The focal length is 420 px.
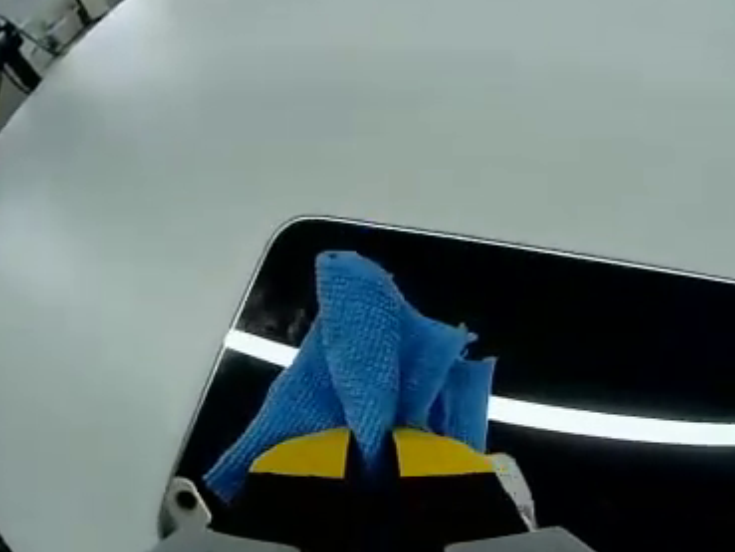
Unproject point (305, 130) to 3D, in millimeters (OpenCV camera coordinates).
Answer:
(-34, -81, 223)

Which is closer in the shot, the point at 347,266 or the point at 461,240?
the point at 347,266

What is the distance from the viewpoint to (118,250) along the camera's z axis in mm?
213

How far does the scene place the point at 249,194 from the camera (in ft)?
0.685

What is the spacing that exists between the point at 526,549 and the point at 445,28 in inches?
11.36

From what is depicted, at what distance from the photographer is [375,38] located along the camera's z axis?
0.257 meters

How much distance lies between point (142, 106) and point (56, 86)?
0.953 feet

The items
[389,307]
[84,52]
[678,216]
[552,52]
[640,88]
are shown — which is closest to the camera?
[389,307]

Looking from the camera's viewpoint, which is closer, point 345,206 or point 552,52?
point 345,206

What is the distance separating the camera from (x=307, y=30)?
28.3 cm

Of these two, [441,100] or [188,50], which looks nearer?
[441,100]

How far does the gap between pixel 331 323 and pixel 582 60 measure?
0.736 ft

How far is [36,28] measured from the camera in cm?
288.3

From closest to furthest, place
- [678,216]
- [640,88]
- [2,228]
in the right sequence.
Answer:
[678,216], [640,88], [2,228]

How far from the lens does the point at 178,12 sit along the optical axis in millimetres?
384

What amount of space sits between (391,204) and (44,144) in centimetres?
37.8

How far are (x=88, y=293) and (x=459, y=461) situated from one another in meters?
0.216

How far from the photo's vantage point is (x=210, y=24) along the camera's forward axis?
1.104ft

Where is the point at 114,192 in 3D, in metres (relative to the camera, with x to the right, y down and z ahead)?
(-0.170, -0.054, 0.241)

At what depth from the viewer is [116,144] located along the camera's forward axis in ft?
0.886

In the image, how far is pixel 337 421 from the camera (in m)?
0.111

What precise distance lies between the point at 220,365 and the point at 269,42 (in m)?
0.252

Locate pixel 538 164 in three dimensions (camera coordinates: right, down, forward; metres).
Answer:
(0.081, -0.051, 0.181)
